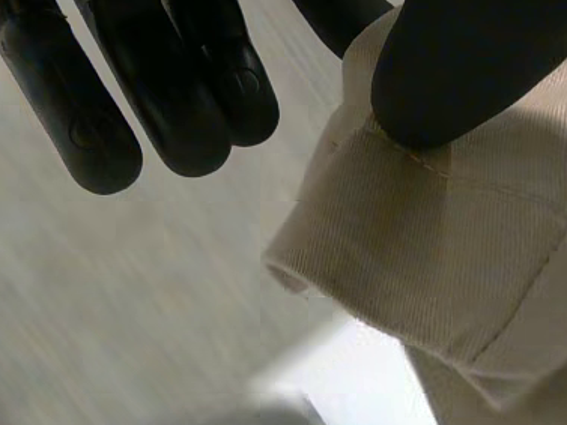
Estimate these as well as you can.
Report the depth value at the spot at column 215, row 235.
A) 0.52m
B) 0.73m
B)
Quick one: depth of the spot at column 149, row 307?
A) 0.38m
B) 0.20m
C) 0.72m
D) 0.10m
C)
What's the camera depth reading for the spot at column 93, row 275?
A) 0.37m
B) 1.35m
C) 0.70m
C)
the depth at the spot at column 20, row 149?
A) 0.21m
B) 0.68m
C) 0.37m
B)
